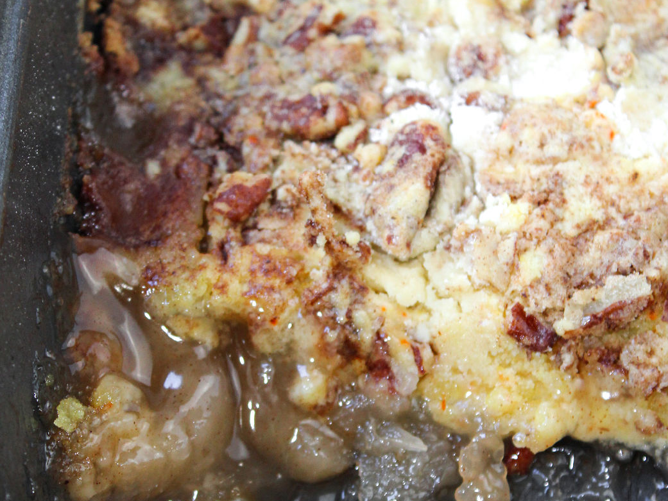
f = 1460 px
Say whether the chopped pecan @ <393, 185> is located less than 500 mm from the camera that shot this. Yep
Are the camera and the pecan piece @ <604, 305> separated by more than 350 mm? Nope
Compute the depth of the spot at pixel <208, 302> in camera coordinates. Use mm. Approximately 237 mm
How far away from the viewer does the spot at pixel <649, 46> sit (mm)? Approximately 255 mm
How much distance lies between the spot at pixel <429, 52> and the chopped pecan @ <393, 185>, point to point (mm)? Approximately 29 mm
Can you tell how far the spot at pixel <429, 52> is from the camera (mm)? Approximately 254 mm
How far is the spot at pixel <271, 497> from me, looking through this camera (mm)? Approximately 245 mm
